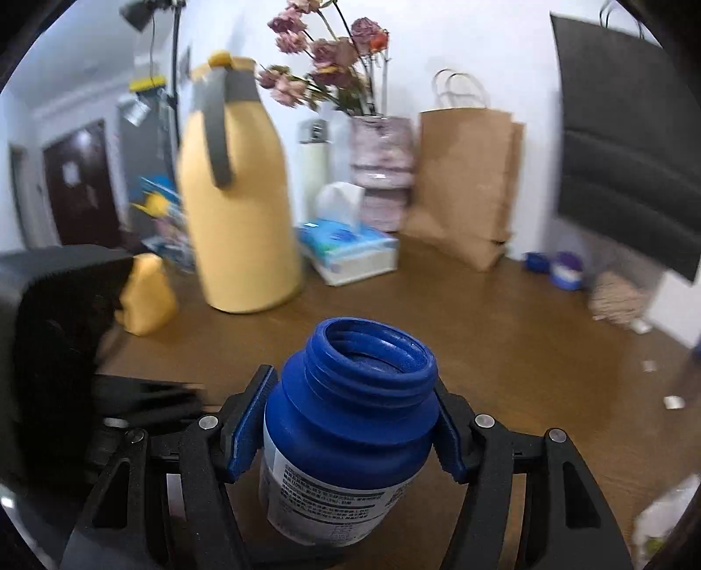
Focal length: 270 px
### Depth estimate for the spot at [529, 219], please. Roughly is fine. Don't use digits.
Thirty-nine centimetres

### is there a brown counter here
Yes

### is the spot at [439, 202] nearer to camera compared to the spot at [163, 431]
No

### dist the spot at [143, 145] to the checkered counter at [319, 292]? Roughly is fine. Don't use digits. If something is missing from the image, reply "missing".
missing

